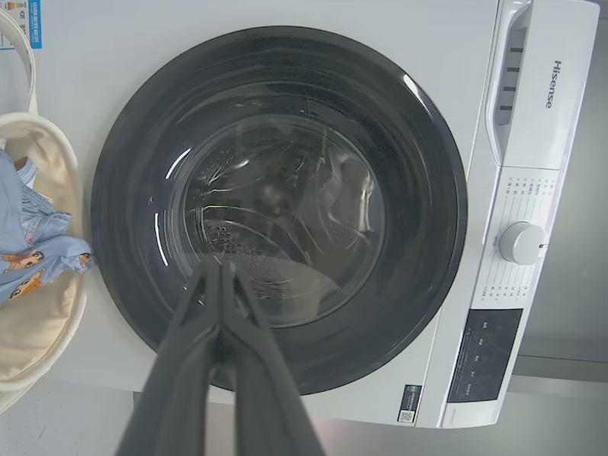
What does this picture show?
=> It shows the front of a white Hisense washing machine with a dark door, a fabric basket of clothes on the left and a gripper at the bottom.
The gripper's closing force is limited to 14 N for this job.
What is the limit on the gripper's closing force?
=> The closing force is limited to 14 N.
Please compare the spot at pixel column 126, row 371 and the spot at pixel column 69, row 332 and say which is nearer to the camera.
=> spot at pixel column 69, row 332
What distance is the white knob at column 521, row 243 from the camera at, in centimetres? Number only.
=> 53.3
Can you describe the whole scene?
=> A white front-loading washing machine fills most of the view, turned on its side in the image so its control panel runs down the right. A cream basket holding blue printed fabric is at the left edge. Dark gripper fingers reach in from the bottom in front of the closed door.
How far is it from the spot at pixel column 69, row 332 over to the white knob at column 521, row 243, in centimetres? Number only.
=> 60.4
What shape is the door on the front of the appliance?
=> The door is round.
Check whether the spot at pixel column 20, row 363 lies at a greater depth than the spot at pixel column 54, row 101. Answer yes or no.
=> no
